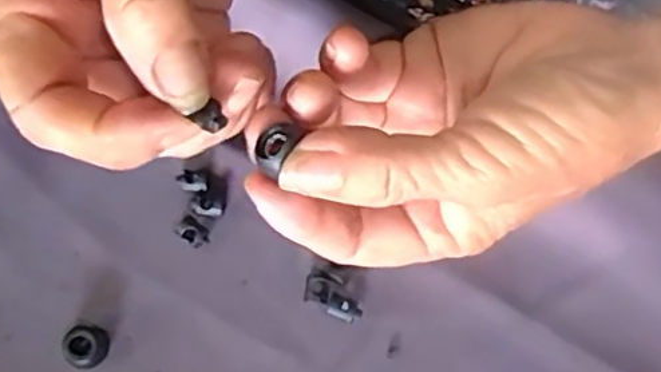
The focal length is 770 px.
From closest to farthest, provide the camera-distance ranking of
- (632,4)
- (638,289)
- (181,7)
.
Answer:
(181,7), (632,4), (638,289)

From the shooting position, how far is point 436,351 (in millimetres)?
280

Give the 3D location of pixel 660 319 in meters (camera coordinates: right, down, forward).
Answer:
(0.119, 0.048, 0.275)

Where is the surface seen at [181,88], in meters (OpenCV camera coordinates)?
(-0.038, -0.025, 0.200)

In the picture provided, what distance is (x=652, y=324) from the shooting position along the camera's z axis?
275 mm

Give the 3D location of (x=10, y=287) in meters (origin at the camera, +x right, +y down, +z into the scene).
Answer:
(-0.119, 0.038, 0.290)

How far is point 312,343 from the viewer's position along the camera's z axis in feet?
0.927

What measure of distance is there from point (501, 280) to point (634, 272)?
1.88 inches

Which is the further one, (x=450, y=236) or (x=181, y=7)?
(x=450, y=236)

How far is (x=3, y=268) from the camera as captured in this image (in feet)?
0.955

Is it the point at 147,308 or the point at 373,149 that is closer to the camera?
the point at 373,149

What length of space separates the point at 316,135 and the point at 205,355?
0.117 meters

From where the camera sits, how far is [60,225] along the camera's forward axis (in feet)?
0.957

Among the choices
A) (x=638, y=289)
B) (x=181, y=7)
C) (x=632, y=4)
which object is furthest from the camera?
(x=638, y=289)

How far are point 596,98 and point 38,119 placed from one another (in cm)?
14.7

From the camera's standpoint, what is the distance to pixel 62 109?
0.198m

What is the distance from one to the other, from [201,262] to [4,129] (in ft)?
0.304

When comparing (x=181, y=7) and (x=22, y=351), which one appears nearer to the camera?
(x=181, y=7)

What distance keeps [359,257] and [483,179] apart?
0.052 meters

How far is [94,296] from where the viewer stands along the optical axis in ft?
0.946

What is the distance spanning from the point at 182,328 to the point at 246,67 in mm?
118

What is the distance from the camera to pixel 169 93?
0.656 ft

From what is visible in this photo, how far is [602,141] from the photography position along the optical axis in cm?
20.8
